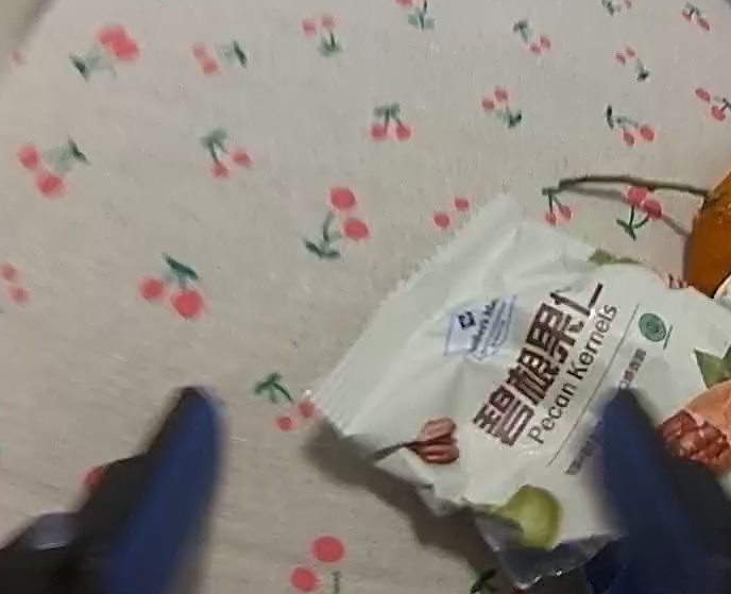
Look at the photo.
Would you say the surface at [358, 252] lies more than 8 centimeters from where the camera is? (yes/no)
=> yes
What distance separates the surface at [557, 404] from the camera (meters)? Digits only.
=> 0.114
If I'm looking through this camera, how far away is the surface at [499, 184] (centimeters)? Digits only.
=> 16.3
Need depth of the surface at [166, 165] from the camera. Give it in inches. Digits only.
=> 5.7
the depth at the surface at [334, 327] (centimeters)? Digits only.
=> 14.1
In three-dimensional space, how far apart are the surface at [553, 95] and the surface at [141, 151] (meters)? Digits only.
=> 0.116
